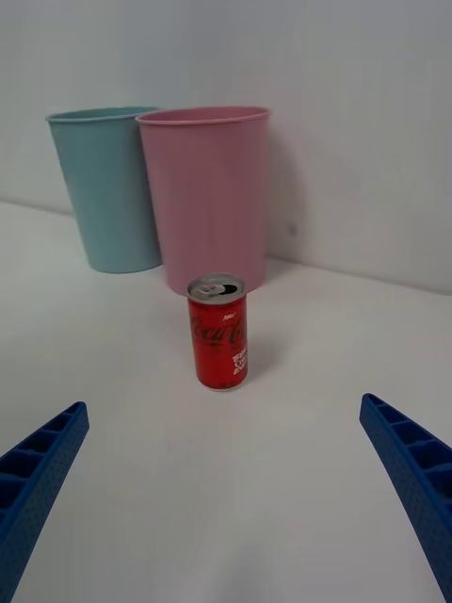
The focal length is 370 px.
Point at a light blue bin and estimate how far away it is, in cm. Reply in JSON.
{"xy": [103, 164], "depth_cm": 48.9}
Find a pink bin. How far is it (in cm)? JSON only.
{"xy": [207, 183], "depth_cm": 42.0}
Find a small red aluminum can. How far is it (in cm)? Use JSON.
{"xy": [217, 311], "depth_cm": 30.7}
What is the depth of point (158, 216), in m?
0.474
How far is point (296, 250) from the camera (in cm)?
57.6
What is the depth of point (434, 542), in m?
0.087
